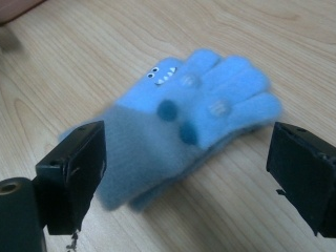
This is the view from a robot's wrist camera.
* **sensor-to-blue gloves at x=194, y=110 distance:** 0.146 metres
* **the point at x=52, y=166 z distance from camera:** 0.064 metres
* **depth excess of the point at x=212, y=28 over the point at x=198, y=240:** 0.071 metres
